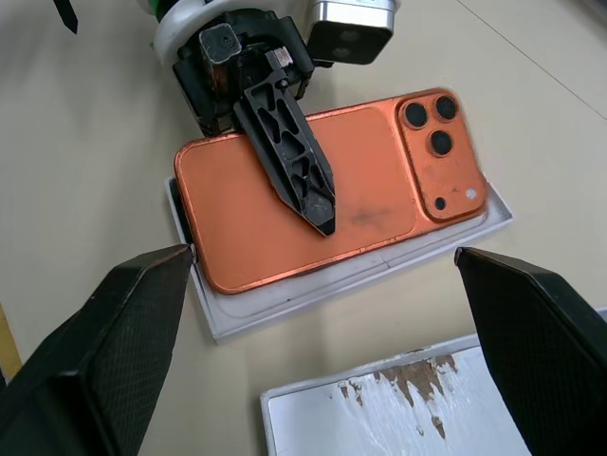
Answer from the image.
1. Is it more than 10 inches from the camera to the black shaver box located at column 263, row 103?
No black shaver box in this image.
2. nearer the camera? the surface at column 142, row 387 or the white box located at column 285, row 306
The surface at column 142, row 387.
